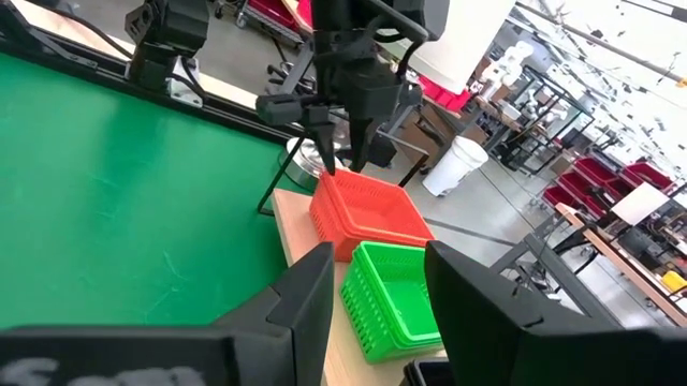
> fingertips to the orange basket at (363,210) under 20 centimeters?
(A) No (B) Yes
(A)
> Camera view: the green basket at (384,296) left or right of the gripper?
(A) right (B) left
(A)
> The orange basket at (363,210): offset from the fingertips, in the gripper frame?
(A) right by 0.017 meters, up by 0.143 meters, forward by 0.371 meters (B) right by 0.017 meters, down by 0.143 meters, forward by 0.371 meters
(B)
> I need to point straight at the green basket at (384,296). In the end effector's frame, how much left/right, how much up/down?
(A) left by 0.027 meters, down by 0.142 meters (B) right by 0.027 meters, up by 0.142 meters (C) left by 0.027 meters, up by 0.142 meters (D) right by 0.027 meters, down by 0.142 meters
(D)
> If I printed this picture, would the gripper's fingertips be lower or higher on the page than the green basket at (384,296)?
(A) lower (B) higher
(B)
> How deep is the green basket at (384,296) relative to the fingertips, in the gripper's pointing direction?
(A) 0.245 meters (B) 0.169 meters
(B)
